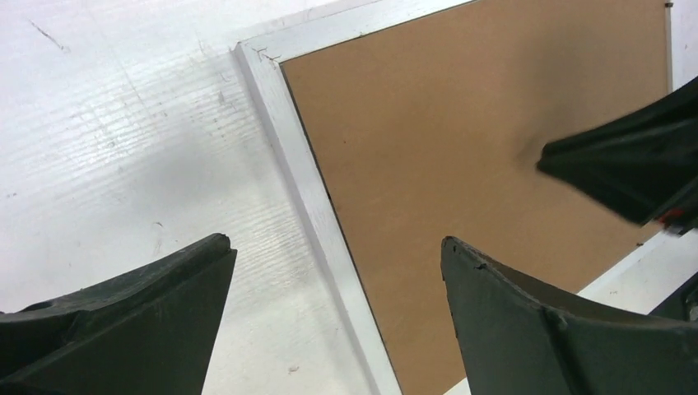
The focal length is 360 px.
Give me the depth of the spot at pixel [267, 330].
(1) 60.8 centimetres
(2) 40.4 centimetres
(3) 91.5 centimetres
(4) 26.9 centimetres
(4) 26.9 centimetres
Tell me the distance between the camera and the spot at pixel [202, 352].
(1) 6.4 centimetres
(2) 22.1 centimetres
(3) 11.9 centimetres
(3) 11.9 centimetres
Which is closer: the spot at pixel [106, 88], the spot at pixel [379, 281]?
(1) the spot at pixel [379, 281]
(2) the spot at pixel [106, 88]
(2) the spot at pixel [106, 88]
Length of the straight line joining the spot at pixel [279, 41] and the spot at pixel [267, 330]?
(1) 20.3 centimetres
(2) 12.2 centimetres
(1) 20.3 centimetres
Distance from camera to the spot at pixel [198, 188]: does it exceed 40 centimetres?
(1) No
(2) Yes
(1) No
How far into the scene is the spot at pixel [247, 21], counting from the camera?
(1) 22.5 centimetres
(2) 34.0 centimetres
(3) 51.4 centimetres
(4) 77.8 centimetres
(1) 22.5 centimetres
Roughly how far is the spot at pixel [106, 88] from the spot at pixel [247, 21] in the actual scene?
(1) 9.2 centimetres
(2) 4.8 centimetres
(3) 1.3 centimetres
(4) 2.5 centimetres
(1) 9.2 centimetres
Report the depth value at the spot at pixel [279, 41].
(1) 21.4 centimetres
(2) 10.9 centimetres
(3) 42.2 centimetres
(4) 83.1 centimetres
(1) 21.4 centimetres
